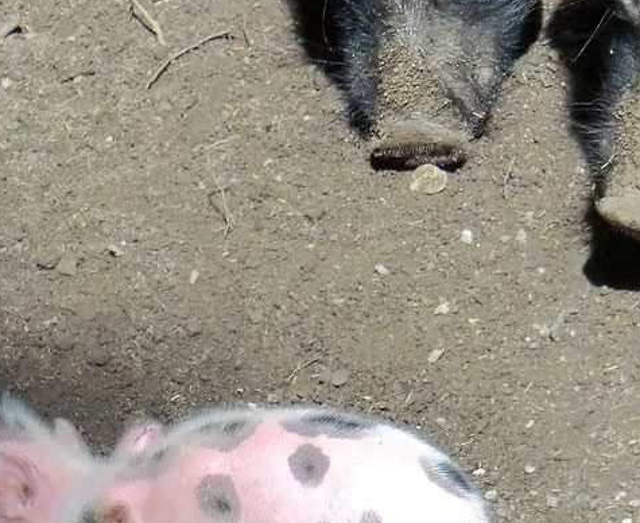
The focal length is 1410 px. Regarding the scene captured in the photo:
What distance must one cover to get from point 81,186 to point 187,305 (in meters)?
0.58

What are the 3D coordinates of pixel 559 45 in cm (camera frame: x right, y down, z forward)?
(76, -68, 450)

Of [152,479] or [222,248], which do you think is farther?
[222,248]

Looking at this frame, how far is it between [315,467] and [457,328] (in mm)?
786

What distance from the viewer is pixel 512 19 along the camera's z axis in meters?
4.25

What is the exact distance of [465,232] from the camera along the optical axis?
4.14 meters

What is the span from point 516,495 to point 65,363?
1.35 m

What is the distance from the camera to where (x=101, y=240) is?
4.28 meters

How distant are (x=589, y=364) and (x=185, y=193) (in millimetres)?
1337

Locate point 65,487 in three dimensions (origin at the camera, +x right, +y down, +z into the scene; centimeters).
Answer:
(-67, 60, 369)

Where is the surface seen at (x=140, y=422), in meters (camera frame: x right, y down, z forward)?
(-0.49, 0.44, 3.85)

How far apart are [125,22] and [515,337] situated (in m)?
1.71

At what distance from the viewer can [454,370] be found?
390cm

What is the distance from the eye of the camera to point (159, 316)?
4109 millimetres

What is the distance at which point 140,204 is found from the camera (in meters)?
4.33

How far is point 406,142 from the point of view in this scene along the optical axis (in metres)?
4.11

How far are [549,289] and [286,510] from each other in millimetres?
1101

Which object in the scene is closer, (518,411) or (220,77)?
(518,411)

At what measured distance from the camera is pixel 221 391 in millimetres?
3980

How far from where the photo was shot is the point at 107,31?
4.65 metres

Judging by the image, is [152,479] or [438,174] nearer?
[152,479]
